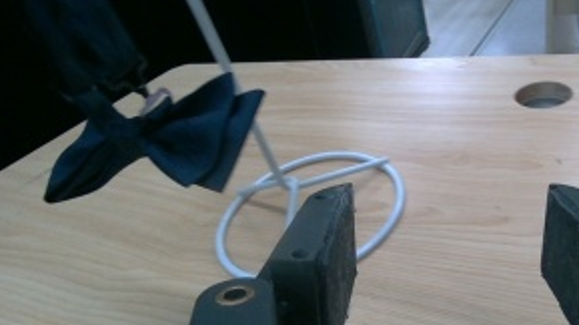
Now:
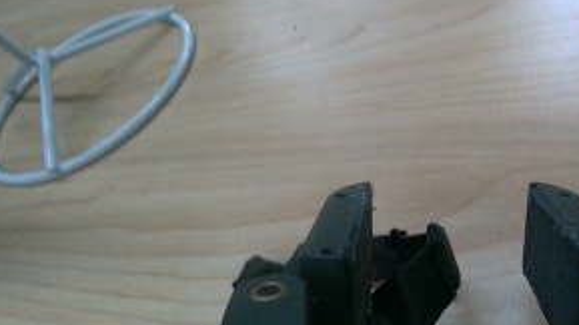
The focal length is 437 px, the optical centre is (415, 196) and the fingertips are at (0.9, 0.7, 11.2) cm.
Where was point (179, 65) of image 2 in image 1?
[395, 210]
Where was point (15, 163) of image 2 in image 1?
[242, 260]
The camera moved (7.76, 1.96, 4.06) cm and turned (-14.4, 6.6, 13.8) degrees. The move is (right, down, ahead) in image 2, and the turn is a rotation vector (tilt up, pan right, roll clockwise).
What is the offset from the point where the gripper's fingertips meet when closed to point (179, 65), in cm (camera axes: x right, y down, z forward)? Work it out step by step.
Same point in image 1: (395, 210)
Lens distortion: small
Without the rotation = (395, 210) rotated by (14.4, -6.6, -13.8) degrees = (334, 110)
Parallax in x = 334 - 179 = 155 px
Pixels from centre = 334 - 415 = -81 px
Depth = (focal length * move right - pixels from centre * move ahead) / parallax = (437 * 7.76 - (-81) * 4.06) / 155 = (3391.12 - (-328.86)) / 155 = 3719.98 / 155 = 24.0 cm
Right of the camera: about -13.1 cm
Down from the camera: about -7.3 cm
From the fingertips = (right, down, depth) - fingertips = (-13.1, -7.3, 24.0) - (0.9, 0.7, 11.2) = (-14.0, -8.0, 12.8) cm
Between the fingers? no
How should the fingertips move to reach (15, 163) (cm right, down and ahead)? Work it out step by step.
Same point in image 1: (242, 260)
Lens distortion: small
Without the rotation = (242, 260) rotated by (14.4, -6.6, -13.8) degrees = (193, 198)
Parallax in x = 193 - 15 = 178 px
Pixels from centre = 193 - 415 = -222 px
Depth = (focal length * move right - pixels from centre * move ahead) / parallax = (437 * 7.76 - (-222) * 4.06) / 178 = (3391.12 - (-901.32)) / 178 = 4292.44 / 178 = 24.1 cm
Right of the camera: about -22.3 cm
Down from the camera: about -1.8 cm
From the fingertips = (right, down, depth) - fingertips = (-22.3, -1.8, 24.1) - (0.9, 0.7, 11.2) = (-23.2, -2.5, 12.9) cm
Between the fingers? no
